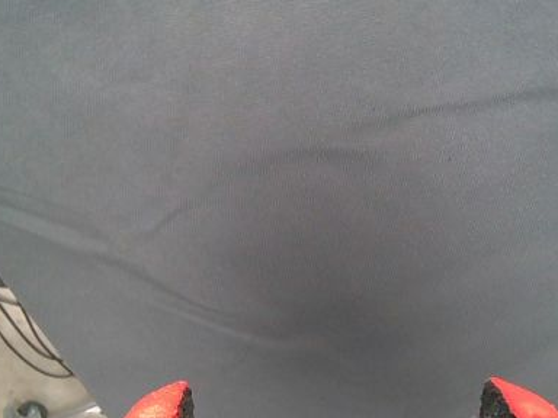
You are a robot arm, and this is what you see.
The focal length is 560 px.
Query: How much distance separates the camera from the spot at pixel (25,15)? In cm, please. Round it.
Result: 23cm
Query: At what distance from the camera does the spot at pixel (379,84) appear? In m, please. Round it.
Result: 0.23m
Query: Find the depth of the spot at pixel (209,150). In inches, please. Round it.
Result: 9in
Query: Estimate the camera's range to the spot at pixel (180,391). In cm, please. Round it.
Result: 9cm
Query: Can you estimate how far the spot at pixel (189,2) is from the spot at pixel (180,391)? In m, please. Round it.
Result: 0.17m
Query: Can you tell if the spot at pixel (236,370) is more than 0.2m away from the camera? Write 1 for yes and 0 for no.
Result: 1
